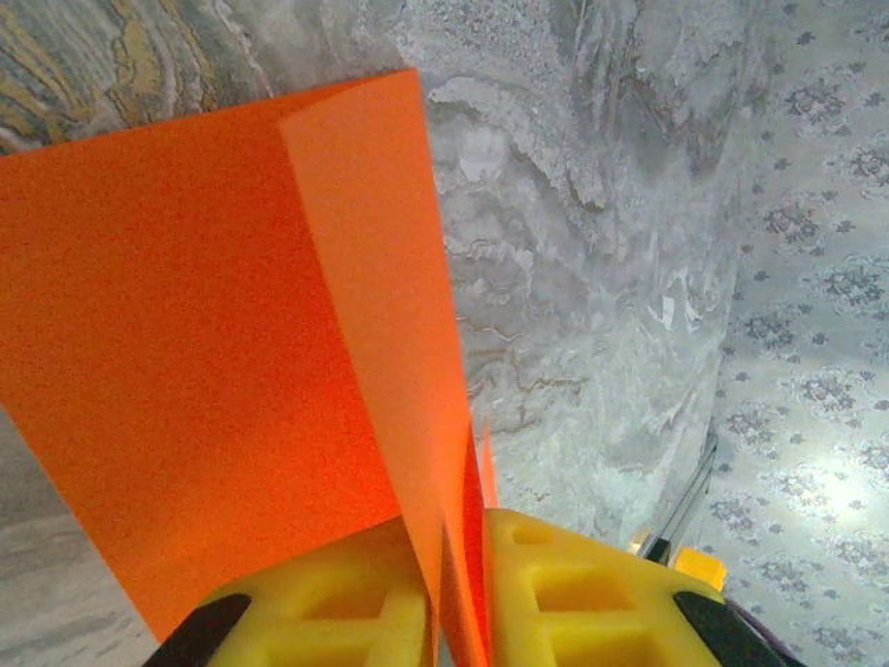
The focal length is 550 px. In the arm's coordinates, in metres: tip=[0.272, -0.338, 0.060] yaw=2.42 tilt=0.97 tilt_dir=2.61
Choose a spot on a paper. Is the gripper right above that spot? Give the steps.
Paper: pixel (232, 402)
Going straight down, the gripper lands at: (314, 474)
Offset right in the image ≈ -0.014 m
Offset up in the image ≈ 0.021 m
Image right, in the arm's axes = (cos(yaw), sin(yaw)) = (cos(2.42), sin(2.42)) = (-0.751, 0.661)
Image up, in the arm's axes = (-sin(yaw), cos(yaw)) = (-0.661, -0.751)
Move = offset right * image right + offset up * image up = -0.014 * (-0.751, 0.661) + 0.021 * (-0.661, -0.751) = (-0.003, -0.025) m
New position = tip + move = (0.272, -0.338) + (-0.003, -0.025) = (0.269, -0.363) m
Distance to move = sqrt((-0.003)^2 + (-0.025)^2) = 0.025 m
Lined up (within 0.02 m)? 0.025 >= 0.02, so no
